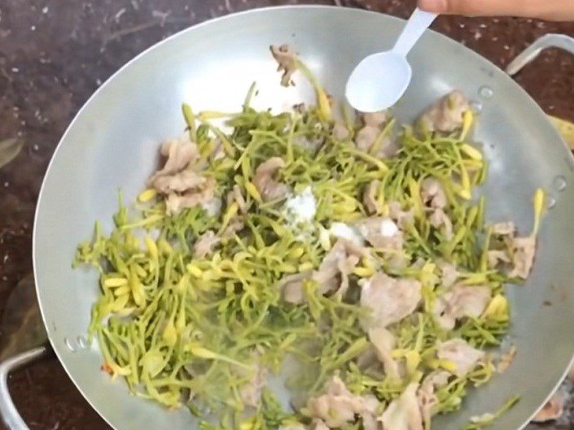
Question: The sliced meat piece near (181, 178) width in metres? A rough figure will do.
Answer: 0.04 metres

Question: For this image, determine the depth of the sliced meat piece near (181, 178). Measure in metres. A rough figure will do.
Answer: 0.83 metres

